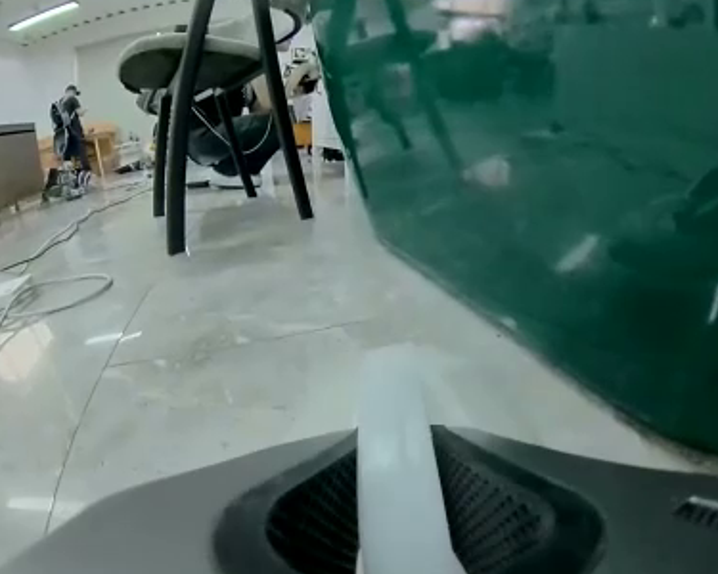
**What distance separates the spot at <470, 274> from the camera? Tell me briefly.**
It's 36.6 cm away.

**Calculate the distance from the spot at <253, 110> to the spot at <161, 196>. Tell me briefly.**
About 64.3 cm.

**Tell me how far into the scene the spot at <448, 345> sits, measured from the camera. Tell me briefly.**
Somewhere near 31.1 cm.

**Depth of the spot at <161, 196> from the viewer? Tell me briefly.**
Around 85.1 cm.

**The spot at <276, 316> or the spot at <349, 60>: which one is farther away from the camera? Tell me briefly.**
That's the spot at <349, 60>.

**I want to know how far the spot at <240, 217> is from the camera. Tell me briefly.**
The camera is 80.3 cm from the spot at <240, 217>.

**Judge whether the spot at <253, 110> lies more than 90 cm away from the camera.**
Yes.

